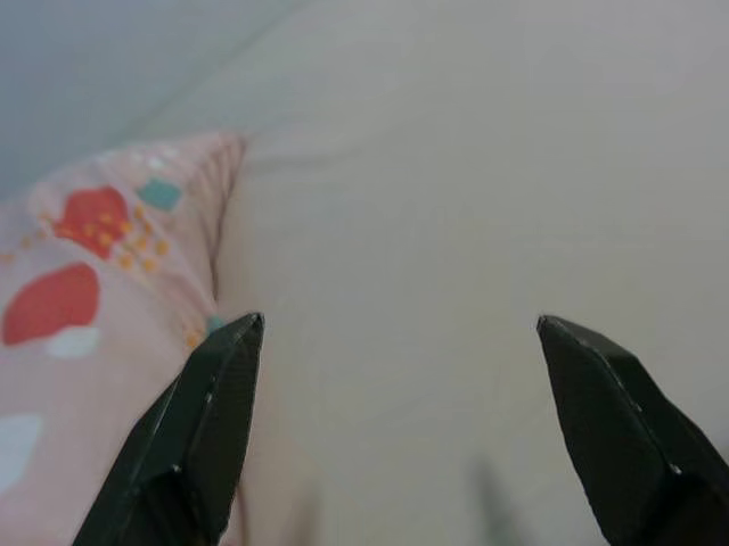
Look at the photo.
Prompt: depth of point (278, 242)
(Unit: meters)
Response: roughly 0.377 m

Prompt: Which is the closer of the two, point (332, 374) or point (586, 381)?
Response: point (586, 381)

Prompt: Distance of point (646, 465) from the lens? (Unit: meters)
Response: roughly 0.070 m

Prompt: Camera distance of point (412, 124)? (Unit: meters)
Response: roughly 0.377 m

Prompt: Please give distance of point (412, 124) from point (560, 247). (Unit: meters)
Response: roughly 0.185 m

